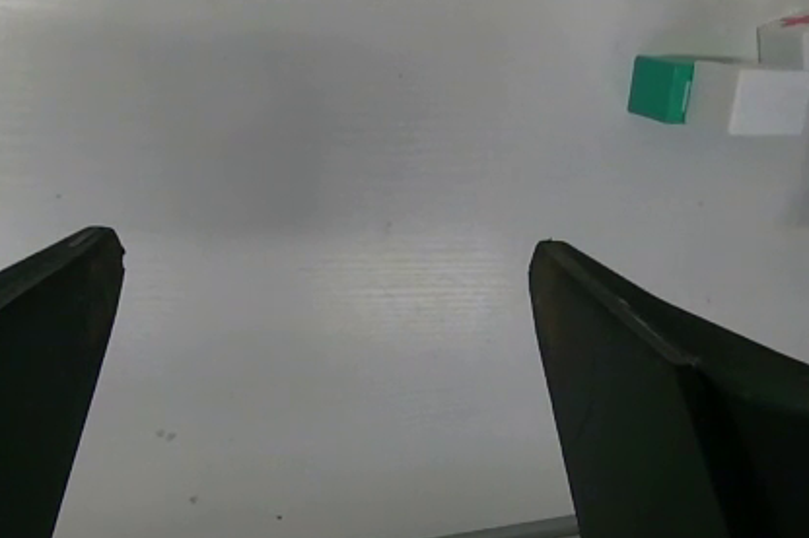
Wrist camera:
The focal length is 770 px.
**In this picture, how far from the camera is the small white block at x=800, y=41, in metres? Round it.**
0.40m or so.

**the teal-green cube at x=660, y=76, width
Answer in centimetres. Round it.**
Probably around 3cm.

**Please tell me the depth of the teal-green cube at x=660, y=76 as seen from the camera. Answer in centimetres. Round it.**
Looks like 37cm.

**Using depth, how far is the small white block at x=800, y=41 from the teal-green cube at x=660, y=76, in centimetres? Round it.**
That's roughly 9cm.

